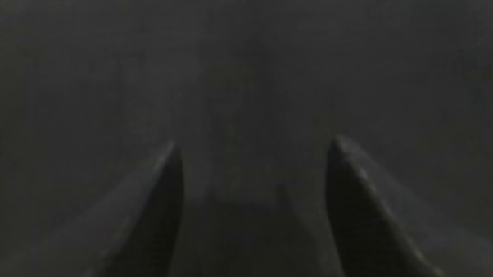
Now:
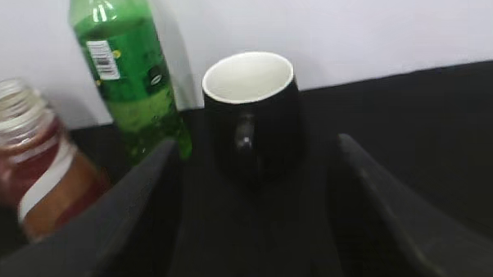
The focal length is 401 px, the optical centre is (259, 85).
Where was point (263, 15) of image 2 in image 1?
out of view
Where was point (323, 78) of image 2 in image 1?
out of view
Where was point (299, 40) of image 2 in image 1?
out of view
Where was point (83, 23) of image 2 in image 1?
out of view
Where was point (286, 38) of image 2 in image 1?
out of view
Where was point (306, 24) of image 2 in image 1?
out of view
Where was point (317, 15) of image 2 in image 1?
out of view
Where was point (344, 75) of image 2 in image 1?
out of view
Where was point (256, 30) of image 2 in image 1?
out of view
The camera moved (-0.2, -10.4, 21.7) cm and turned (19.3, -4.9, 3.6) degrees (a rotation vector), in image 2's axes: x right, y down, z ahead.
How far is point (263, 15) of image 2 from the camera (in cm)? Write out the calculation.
In image 1: out of view, so can't triangulate
Estimated depth ≈ 48.1 cm
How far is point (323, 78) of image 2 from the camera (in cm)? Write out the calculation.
In image 1: out of view, so can't triangulate
Estimated depth ≈ 53.4 cm
